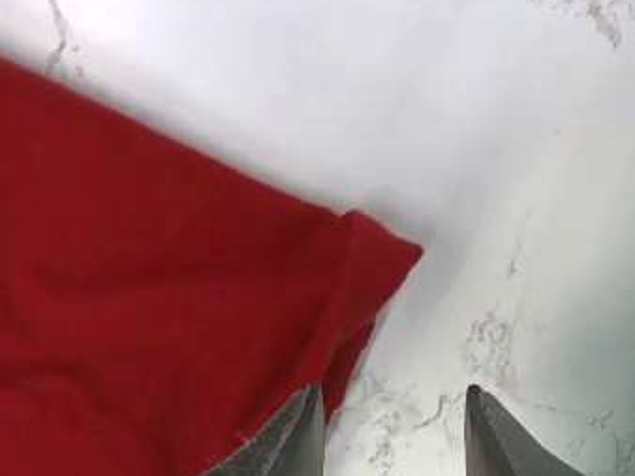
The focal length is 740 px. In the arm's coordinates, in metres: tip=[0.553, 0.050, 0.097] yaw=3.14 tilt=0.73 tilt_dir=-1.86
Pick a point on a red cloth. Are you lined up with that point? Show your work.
Red cloth: pixel (61, 309)
Going straight down, the gripper lands at: (341, 344)
Offset right in the picture ≈ -0.075 m
Offset up in the picture ≈ 0.012 m
Picture right, in the arm's axes = (cos(yaw), sin(yaw)) = (cos(3.14), sin(3.14)) = (-1.000, 0.002)
Picture up, in the arm's axes = (-sin(yaw), cos(yaw)) = (-0.002, -1.000)
Move = offset right × picture right + offset up × picture up = -0.075 × (-1.000, 0.002) + 0.012 × (-0.002, -1.000) = (0.075, -0.012) m
New position = tip + move = (0.553, 0.050) + (0.075, -0.012) = (0.628, 0.038) m
Length of the move = √(0.075² + (-0.012)²) = 0.076 m
Lined up (within 0.02 m)? 0.076 ≥ 0.02, so no
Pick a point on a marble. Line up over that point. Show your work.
Marble: pixel (549, 61)
Going straight down, the gripper lands at: (341, 344)
Offset right in the picture ≈ 0.067 m
Offset up in the picture ≈ 0.081 m
Picture right, in the arm's axes = (cos(yaw), sin(yaw)) = (cos(3.14), sin(3.14)) = (-1.000, 0.002)
Picture up, in the arm's axes = (-sin(yaw), cos(yaw)) = (-0.002, -1.000)
Move = offset right × picture right + offset up × picture up = 0.067 × (-1.000, 0.002) + 0.081 × (-0.002, -1.000) = (-0.067, -0.081) m
New position = tip + move = (0.553, 0.050) + (-0.067, -0.081) = (0.486, -0.031) m
Length of the move = √((-0.067)² + (-0.081)²) = 0.105 m
Already lined up (within 0.02 m)? 0.105 ≥ 0.02, so no
